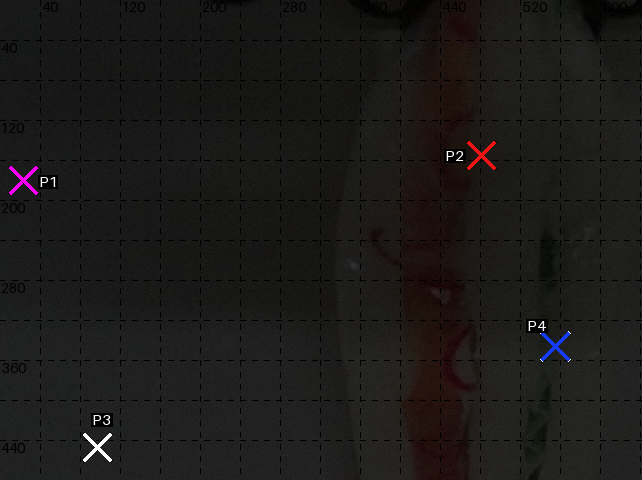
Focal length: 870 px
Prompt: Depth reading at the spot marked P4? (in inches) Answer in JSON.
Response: {"value_in": 5.6}

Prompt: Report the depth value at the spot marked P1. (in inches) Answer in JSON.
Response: {"value_in": 9.3}

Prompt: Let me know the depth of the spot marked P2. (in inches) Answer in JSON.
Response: {"value_in": 5.1}

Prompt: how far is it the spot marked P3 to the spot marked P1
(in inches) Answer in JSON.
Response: {"value_in": 2.8}

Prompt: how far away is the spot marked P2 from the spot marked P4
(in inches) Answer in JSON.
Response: {"value_in": 1.5}

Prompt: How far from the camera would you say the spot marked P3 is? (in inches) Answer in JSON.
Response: {"value_in": 8.5}

